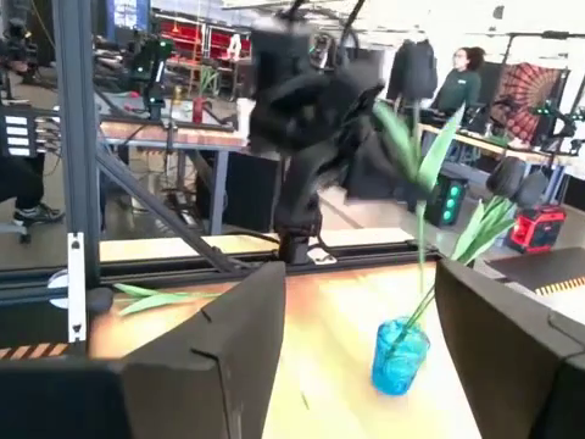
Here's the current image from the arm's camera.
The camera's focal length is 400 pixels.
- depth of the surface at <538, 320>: 67 mm
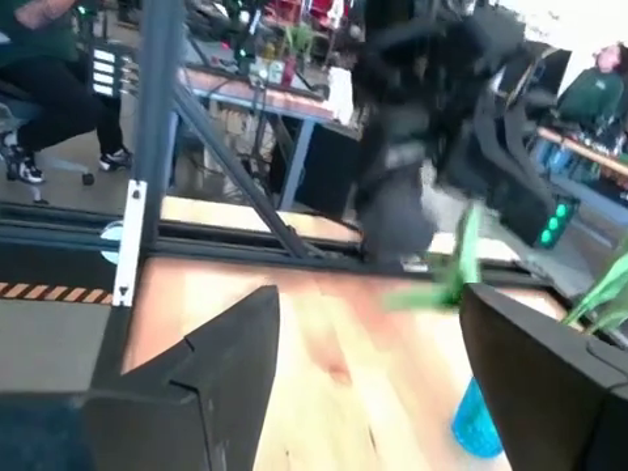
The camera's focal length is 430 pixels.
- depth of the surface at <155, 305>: 498 mm
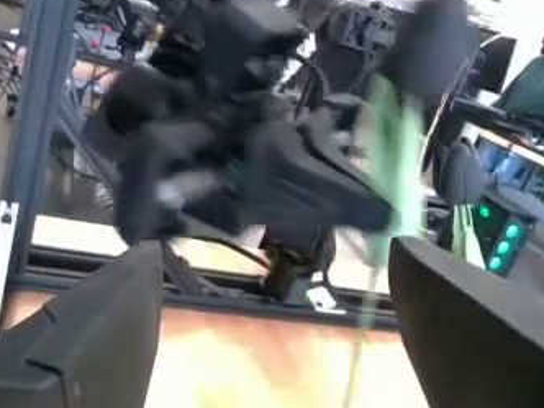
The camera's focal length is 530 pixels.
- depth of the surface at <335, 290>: 803 mm
